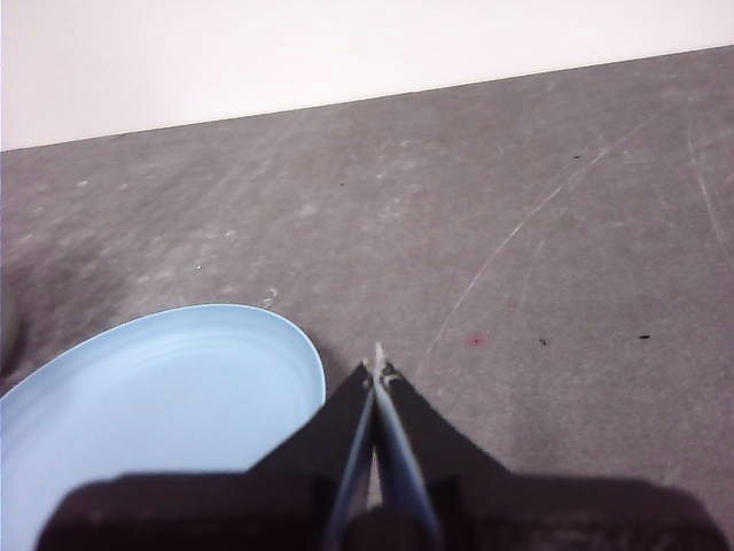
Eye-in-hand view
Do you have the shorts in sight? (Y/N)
N
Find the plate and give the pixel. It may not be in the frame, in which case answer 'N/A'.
[150, 402]
